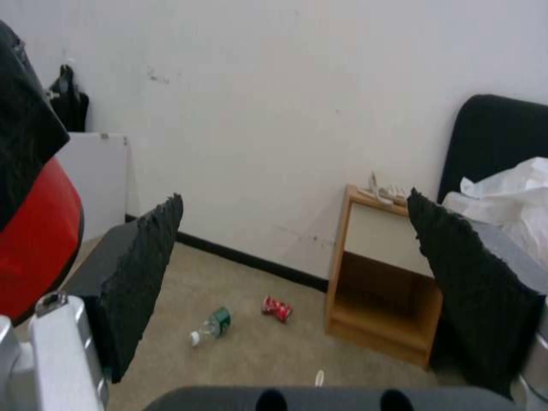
What's the range from the camera to the surface at (x=63, y=37)? Tell me briefly.
1.60 metres.

Measure the surface at (x=63, y=37) to the surface at (x=356, y=162), straight line. Tell me briefly.
roughly 1.72 metres

Compare the surface at (x=144, y=180) with the surface at (x=356, y=162): which one is closer to the camera? Answer in a sentence.
That would be the surface at (x=356, y=162).

Compute the depth of the surface at (x=492, y=21) in camera coordinates. Tell me briefly.
1.18 metres.

hey which is further back, the surface at (x=156, y=60) or the surface at (x=240, y=333)
Answer in a sentence.
The farther one is the surface at (x=156, y=60).

